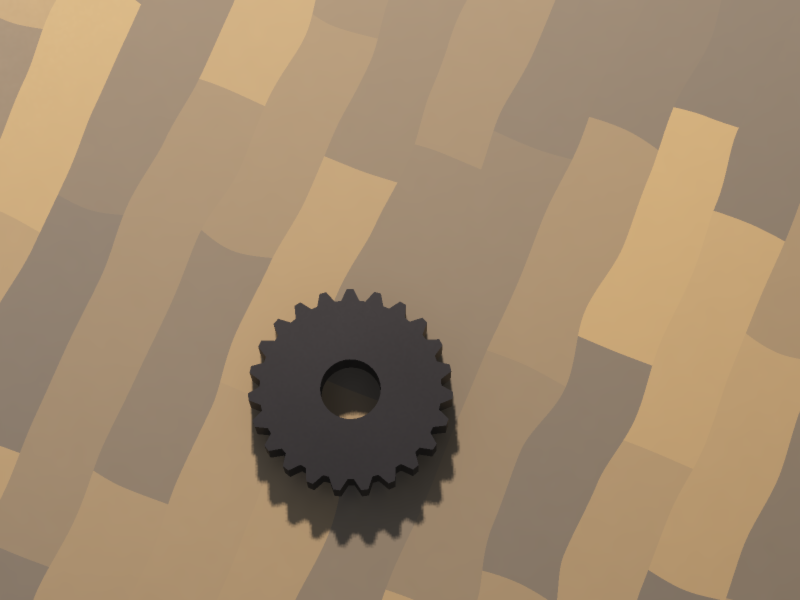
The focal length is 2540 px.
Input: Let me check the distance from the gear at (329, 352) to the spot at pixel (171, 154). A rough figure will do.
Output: ~61 millimetres
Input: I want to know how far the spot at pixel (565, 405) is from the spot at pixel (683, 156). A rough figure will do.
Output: ~63 millimetres
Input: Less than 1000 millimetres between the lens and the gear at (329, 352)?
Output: yes
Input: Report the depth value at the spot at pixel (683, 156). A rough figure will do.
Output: ~572 millimetres
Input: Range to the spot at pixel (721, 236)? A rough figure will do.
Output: ~568 millimetres
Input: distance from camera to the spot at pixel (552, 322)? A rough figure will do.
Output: ~564 millimetres
